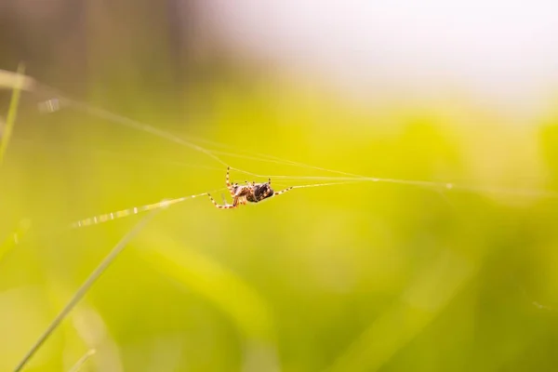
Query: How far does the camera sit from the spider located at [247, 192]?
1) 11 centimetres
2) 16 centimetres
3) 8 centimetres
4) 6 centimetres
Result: 2)
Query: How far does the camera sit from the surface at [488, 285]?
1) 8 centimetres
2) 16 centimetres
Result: 2)
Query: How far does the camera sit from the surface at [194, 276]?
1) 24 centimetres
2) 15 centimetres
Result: 2)
